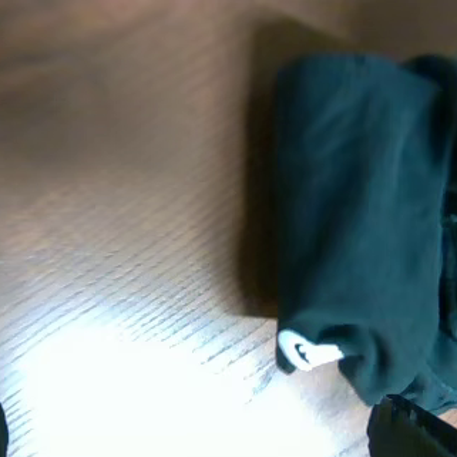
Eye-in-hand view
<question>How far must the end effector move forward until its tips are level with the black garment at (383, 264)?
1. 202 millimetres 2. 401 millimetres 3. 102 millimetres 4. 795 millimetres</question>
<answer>3. 102 millimetres</answer>
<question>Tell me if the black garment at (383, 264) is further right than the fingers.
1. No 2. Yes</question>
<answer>2. Yes</answer>
